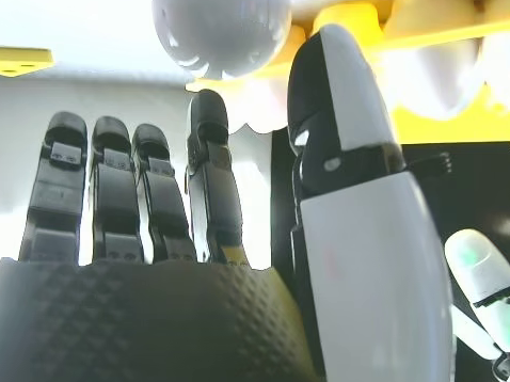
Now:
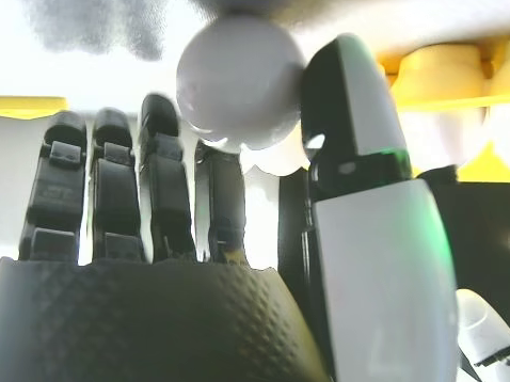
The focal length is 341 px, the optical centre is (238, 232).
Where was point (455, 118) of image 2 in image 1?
[447, 53]
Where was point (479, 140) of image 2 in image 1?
[471, 78]
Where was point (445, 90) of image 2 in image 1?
[437, 22]
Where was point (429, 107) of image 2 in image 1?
[421, 40]
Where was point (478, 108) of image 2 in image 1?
[471, 40]
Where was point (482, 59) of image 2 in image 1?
out of view
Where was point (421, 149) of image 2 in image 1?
[414, 89]
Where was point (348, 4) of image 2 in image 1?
out of view
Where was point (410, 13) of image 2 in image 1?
out of view
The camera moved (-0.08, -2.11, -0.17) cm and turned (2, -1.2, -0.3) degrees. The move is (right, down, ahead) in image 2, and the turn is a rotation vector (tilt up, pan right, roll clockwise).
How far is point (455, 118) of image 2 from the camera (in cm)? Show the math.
In image 1: (447, 53)
Lens distortion: too large to triangulate
Estimated depth ~ 13.8 cm
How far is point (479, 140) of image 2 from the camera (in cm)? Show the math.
In image 1: (471, 78)
Lens distortion: too large to triangulate
Estimated depth ~ 14.5 cm
